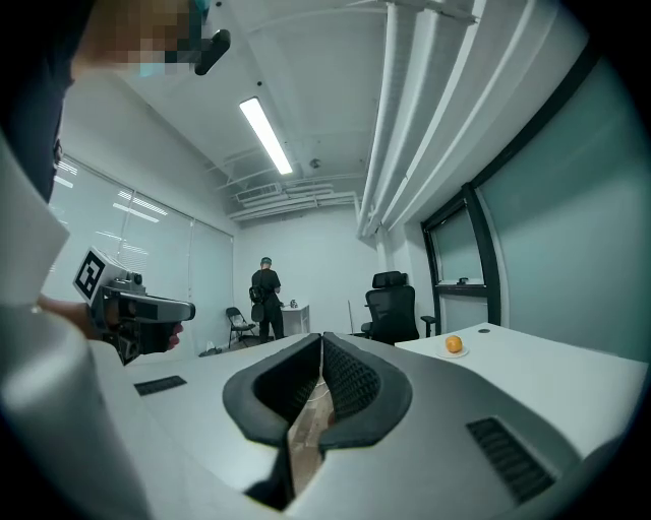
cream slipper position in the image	no cream slipper in view
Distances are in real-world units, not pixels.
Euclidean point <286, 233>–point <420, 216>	2.65m
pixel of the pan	not in view
